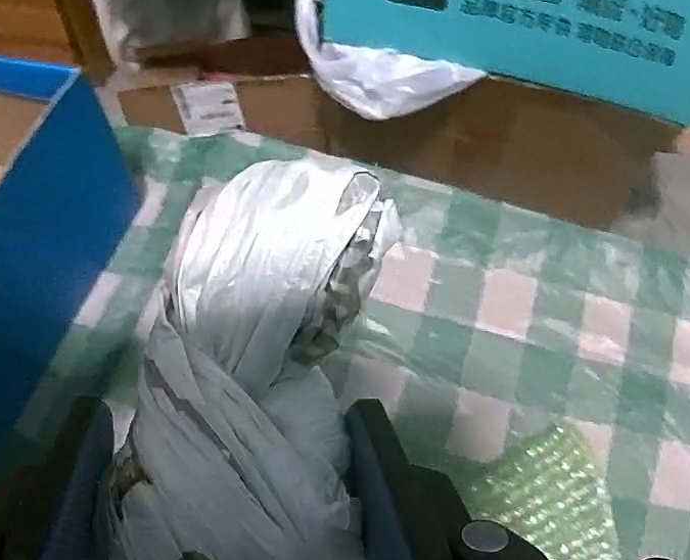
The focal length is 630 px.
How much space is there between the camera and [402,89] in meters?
0.504

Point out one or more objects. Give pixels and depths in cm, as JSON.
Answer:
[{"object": "teal box", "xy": [529, 5], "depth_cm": 45.2}]

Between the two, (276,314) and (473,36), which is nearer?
(276,314)

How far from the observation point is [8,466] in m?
0.279

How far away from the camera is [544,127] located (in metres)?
0.553

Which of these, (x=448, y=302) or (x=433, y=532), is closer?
(x=433, y=532)

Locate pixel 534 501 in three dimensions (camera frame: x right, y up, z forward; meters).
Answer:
(0.098, -0.110, 0.294)

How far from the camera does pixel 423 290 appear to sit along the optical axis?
34.2cm

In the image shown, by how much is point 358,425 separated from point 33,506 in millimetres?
57

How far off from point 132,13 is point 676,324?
2.348 feet

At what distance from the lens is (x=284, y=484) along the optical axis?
9.5cm

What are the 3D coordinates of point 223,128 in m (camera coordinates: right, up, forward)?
(-0.146, 0.186, 0.748)

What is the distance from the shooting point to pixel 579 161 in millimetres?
592

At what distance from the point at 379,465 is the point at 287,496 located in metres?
0.015

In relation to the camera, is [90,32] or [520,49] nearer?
[520,49]

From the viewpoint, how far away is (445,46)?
489 mm

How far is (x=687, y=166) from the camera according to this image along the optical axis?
87.0 centimetres

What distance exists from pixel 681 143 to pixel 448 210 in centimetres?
37.4
